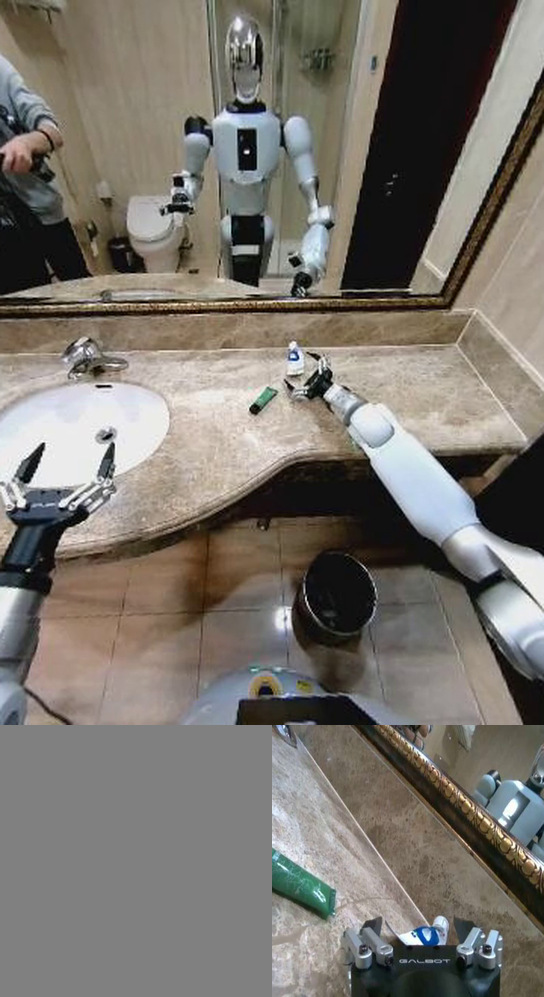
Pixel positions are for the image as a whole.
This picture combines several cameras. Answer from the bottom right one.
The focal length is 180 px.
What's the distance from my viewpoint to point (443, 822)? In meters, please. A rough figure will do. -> 0.34 meters.
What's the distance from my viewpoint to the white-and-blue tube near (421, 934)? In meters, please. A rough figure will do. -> 0.27 meters.
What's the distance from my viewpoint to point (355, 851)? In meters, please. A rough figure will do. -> 0.34 meters.
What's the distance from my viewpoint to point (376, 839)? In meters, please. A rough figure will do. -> 0.41 meters.
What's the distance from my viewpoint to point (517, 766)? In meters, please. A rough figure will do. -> 2.17 meters.
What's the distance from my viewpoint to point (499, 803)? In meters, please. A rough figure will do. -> 1.00 meters.
